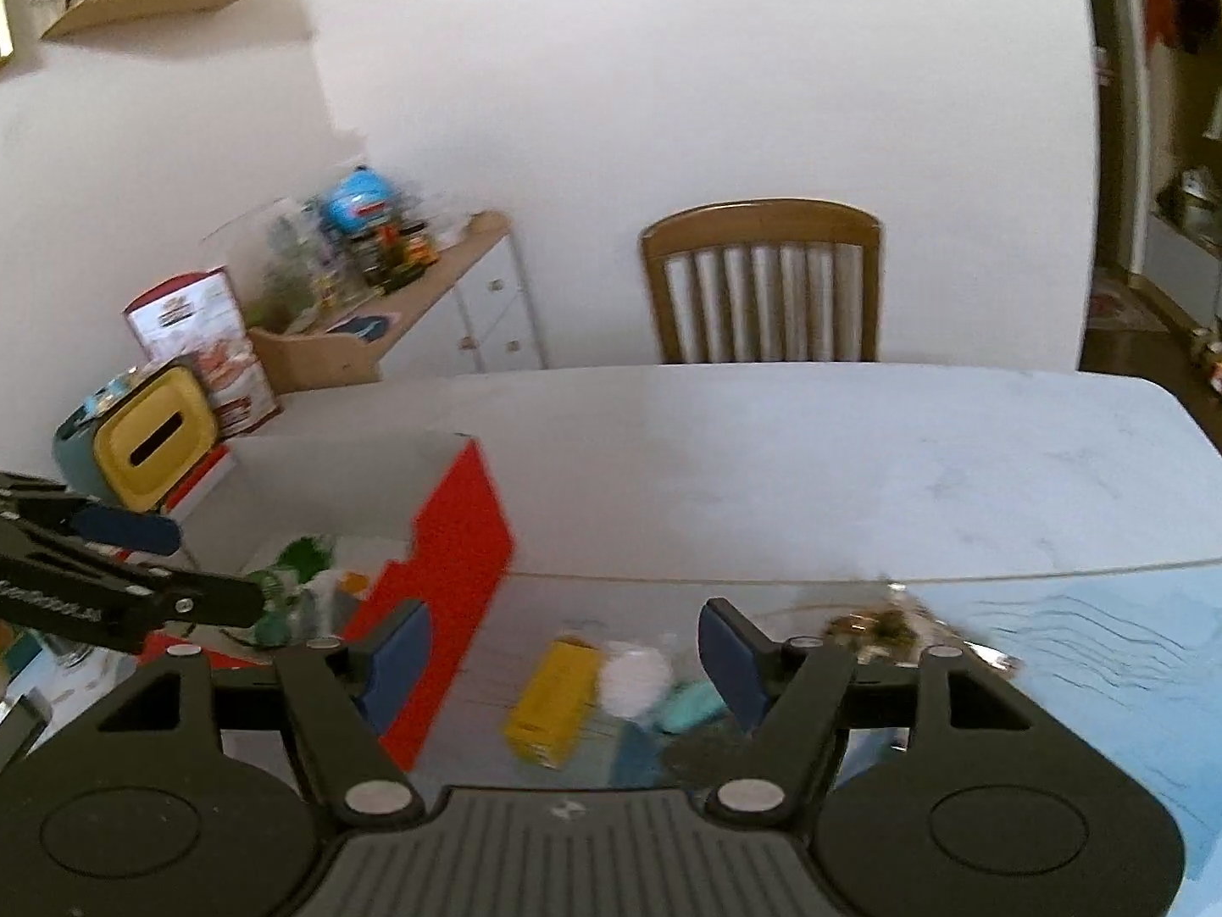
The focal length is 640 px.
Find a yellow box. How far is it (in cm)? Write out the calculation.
Location: (541, 730)
Edges: (524, 689), (585, 713)
Size in the image = √((585 − 524)² + (713 − 689)²) = 66 px
Physical size ≈ 3.6 cm
Distance = focal length × physical size ÷ size in the image = 640 × 3.6 ÷ 66 = 34.9 cm
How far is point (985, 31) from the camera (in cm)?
75.9
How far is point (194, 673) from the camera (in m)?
0.07
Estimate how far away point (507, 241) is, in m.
1.24
